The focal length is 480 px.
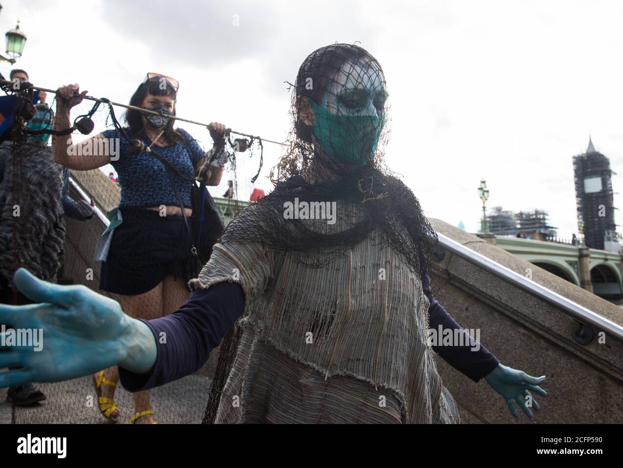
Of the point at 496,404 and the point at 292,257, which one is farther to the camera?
the point at 496,404

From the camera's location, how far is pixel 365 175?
5.16 feet

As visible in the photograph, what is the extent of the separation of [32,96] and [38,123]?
15.8 inches

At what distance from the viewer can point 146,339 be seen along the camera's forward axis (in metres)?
0.97

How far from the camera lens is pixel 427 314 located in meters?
1.66

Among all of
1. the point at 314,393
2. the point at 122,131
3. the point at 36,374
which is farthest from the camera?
the point at 122,131

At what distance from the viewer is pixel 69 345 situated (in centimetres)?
86

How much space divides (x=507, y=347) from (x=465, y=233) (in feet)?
3.73

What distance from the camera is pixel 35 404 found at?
11.1ft

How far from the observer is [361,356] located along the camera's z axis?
1412 millimetres

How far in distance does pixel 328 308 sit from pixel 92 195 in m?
4.48

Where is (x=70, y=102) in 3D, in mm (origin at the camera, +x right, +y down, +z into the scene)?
(-1343, -730, 2663)

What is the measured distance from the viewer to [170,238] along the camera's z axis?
9.47 ft

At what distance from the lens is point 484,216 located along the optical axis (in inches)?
1484

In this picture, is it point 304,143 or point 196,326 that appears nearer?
point 196,326

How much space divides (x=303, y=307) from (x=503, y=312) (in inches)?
95.1

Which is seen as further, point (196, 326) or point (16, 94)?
point (16, 94)

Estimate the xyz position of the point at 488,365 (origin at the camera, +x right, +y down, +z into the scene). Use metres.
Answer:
(0.68, 0.51, 1.86)

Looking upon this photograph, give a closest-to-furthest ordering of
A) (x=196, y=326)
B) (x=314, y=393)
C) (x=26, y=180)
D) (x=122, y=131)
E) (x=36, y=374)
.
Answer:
(x=36, y=374)
(x=196, y=326)
(x=314, y=393)
(x=122, y=131)
(x=26, y=180)

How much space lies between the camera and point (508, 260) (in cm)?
374

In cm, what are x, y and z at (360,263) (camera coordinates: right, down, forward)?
(15, 9, 144)

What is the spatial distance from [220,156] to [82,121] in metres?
0.86

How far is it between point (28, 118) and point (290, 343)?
102 inches
